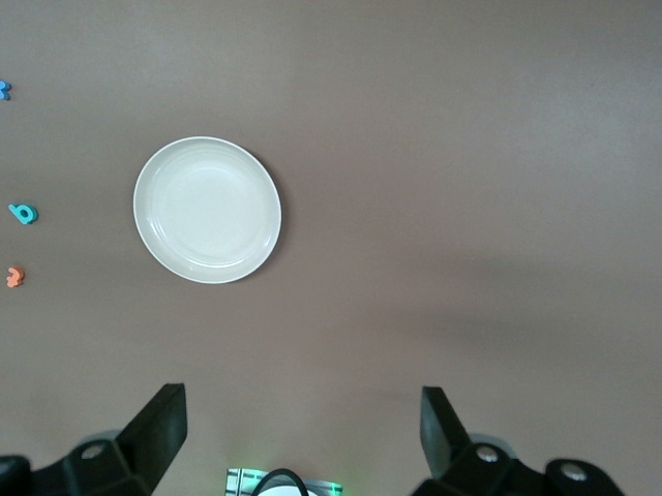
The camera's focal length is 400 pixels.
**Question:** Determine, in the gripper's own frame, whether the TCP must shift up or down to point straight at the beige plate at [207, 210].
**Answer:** Up.

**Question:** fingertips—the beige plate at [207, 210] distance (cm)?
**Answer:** 43.6 cm.

